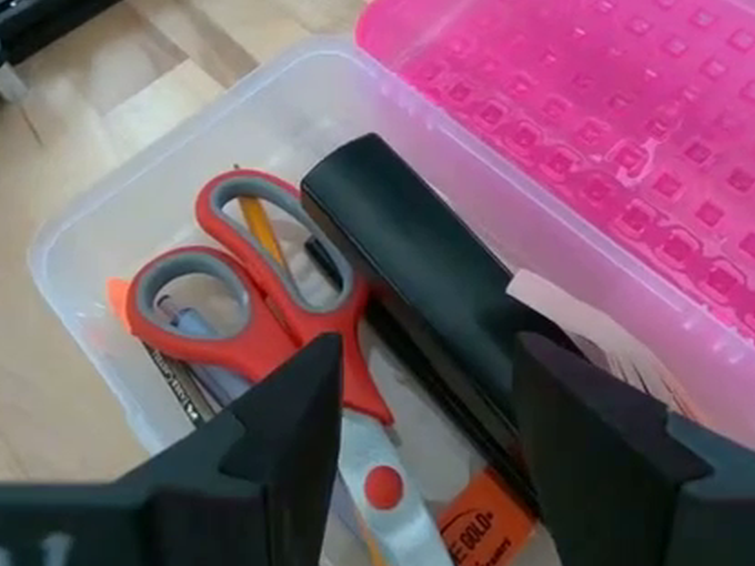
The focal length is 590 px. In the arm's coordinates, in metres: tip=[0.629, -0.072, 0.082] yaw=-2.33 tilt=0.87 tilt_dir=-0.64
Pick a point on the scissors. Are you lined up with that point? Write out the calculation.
Scissors: pixel (286, 321)
Going straight down, the gripper lands at: (451, 437)
Gap right in the image ≈ -0.047 m
Gap up in the image ≈ 0.030 m
Image right, in the arm's axes = (cos(yaw), sin(yaw)) = (cos(-2.33), sin(-2.33)) = (-0.688, -0.725)
Image up, in the arm's axes = (-sin(yaw), cos(yaw)) = (0.725, -0.688)
Move = gap right · image right + gap up · image up = -0.047 · (-0.688, -0.725) + 0.030 · (0.725, -0.688) = (0.054, 0.013) m
Goal = tip + move = (0.629, -0.072) + (0.054, 0.013) = (0.683, -0.059) m
Length of the move = √(0.054² + 0.013²) = 0.056 m
Lined up (within 0.02 m)? 0.056 ≥ 0.02, so no
